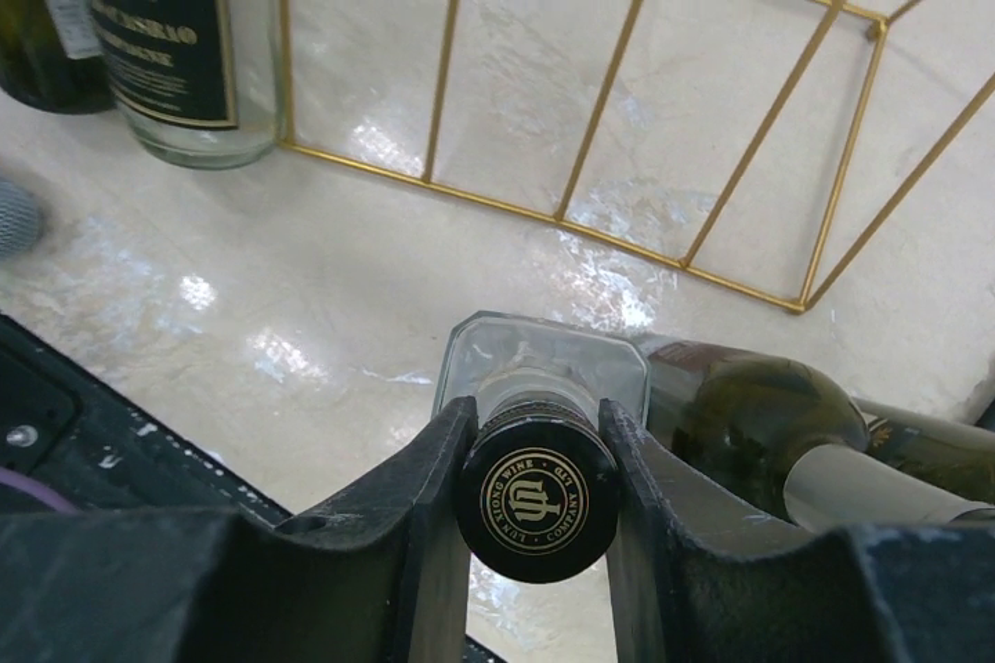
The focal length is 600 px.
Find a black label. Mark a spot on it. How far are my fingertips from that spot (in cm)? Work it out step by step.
Where the fingertips would meet: pixel (536, 446), depth ≈ 14.8 cm
Black label: pixel (165, 37), depth ≈ 26.8 cm
Ahead = object depth - fingertip depth = 26.8 - 14.8 = 12.0 cm
Right of the fingertips ≈ -16.9 cm
Down from the fingertips ≈ -16.2 cm
Total distance = √(ahead² + right² + down²) = √(12.0² + (-16.9)² + (-16.2)²) = 26.3 cm
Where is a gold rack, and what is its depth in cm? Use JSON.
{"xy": [795, 304], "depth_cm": 40.1}
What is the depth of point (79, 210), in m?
0.370
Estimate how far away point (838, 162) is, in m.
0.404
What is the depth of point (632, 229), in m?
0.397
